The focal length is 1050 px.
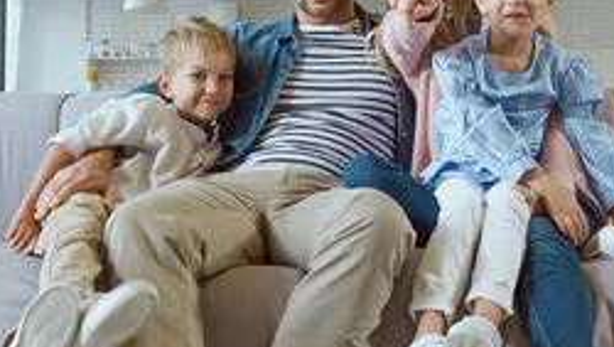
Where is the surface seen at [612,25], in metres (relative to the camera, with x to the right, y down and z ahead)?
(1.02, -0.49, 3.48)

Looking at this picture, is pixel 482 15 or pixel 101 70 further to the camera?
pixel 101 70

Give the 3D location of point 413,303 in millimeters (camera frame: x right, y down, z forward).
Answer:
(144, 175, 1409)

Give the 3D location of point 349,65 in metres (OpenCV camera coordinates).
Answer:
(0.08, -0.19, 1.86)

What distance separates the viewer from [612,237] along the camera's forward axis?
5.20 ft

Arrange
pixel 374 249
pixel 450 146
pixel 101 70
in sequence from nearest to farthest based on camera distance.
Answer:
1. pixel 374 249
2. pixel 450 146
3. pixel 101 70

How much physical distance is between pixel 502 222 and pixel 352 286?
0.25 metres

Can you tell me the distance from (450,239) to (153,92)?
642 mm

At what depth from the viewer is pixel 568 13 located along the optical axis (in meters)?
3.19

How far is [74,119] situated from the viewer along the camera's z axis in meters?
2.23

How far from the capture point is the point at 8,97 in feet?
7.58

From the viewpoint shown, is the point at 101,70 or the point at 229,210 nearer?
the point at 229,210

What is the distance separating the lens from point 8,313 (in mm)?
1507

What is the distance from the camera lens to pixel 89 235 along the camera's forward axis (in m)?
1.47

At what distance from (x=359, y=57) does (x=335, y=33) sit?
0.23 feet

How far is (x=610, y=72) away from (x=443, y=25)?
5.30 ft

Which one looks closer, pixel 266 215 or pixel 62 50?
pixel 266 215

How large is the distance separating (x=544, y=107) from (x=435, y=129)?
7.6 inches

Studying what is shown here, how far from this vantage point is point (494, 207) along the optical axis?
59.2 inches

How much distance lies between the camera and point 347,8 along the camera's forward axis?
6.35 feet

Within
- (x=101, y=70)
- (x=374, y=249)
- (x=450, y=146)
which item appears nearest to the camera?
(x=374, y=249)

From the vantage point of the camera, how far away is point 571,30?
3.40m

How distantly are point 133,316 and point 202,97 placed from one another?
602 mm
